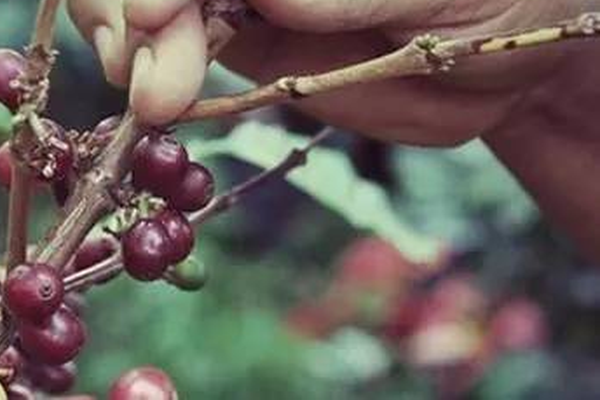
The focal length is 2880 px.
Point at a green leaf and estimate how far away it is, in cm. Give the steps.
Pixel: (323, 182)
Edges: (192, 142), (436, 245)
Apparent size = sqrt((436 - 192)^2 + (245 - 142)^2) = 265 px
Actual size ≈ 7.2 cm
Distance = focal length * actual size / apparent size = 2880 * 7.2 / 265 = 78.2 cm
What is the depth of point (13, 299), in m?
0.575
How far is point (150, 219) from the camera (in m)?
0.598
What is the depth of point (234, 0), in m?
0.660
